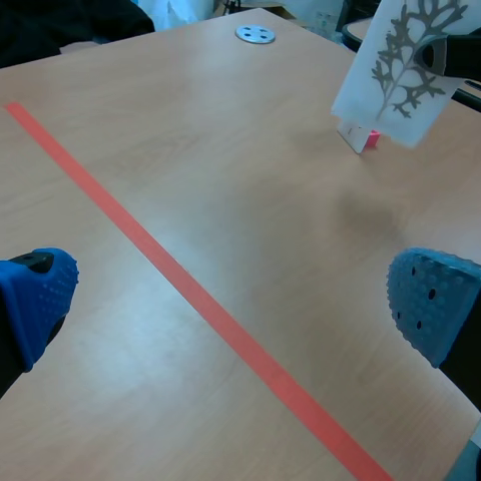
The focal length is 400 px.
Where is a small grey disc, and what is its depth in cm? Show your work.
Pixel: (256, 34)
Edges: (235, 32), (274, 36)
Size in the image = √((274 - 235)² + (36 - 32)²) = 39 px
Physical size ≈ 6.8 cm
Distance = focal length · physical size / size in the image = 400 · 6.8 / 39 = 69.7 cm
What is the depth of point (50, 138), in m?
0.441
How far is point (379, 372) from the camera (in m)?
0.309
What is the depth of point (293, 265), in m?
0.366
